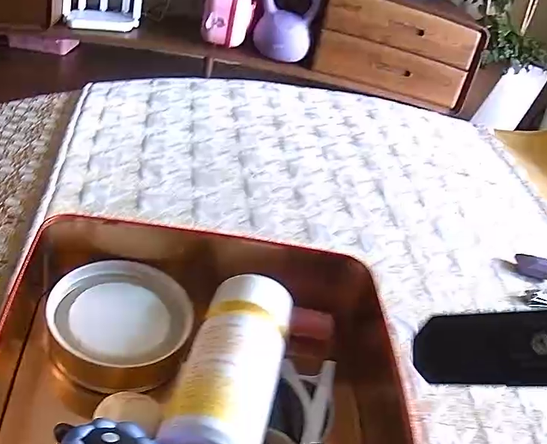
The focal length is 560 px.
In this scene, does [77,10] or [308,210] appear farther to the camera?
[77,10]

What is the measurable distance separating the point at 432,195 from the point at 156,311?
342 mm

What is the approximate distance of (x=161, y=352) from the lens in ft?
0.88

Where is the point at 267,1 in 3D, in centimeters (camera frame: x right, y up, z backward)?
(0.1, 69.6, -167.3)

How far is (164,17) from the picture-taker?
6.113ft

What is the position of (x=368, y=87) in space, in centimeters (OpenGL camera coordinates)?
(30.9, 43.8, -176.5)

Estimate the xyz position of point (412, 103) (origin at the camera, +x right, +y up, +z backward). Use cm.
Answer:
(45.8, 39.6, -178.7)

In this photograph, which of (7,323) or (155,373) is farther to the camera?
(155,373)

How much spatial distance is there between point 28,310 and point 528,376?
0.782 feet

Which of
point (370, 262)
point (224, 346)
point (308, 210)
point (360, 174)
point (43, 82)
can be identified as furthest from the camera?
point (43, 82)

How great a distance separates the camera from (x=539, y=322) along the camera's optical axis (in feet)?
0.36

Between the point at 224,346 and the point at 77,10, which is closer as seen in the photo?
the point at 224,346

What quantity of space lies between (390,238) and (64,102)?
342 millimetres

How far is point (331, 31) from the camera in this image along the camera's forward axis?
1.67m

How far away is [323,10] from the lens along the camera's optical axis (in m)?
1.65

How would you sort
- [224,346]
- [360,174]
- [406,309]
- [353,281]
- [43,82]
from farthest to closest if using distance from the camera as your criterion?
[43,82] > [360,174] > [406,309] > [353,281] > [224,346]

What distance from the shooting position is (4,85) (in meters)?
1.60

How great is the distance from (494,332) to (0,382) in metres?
0.21

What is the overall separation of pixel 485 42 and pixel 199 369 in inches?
68.34

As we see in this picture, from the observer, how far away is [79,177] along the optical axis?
424mm

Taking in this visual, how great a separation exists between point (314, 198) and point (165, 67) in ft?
5.03

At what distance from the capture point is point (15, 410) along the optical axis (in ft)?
0.79

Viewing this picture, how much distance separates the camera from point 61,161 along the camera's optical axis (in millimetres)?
438
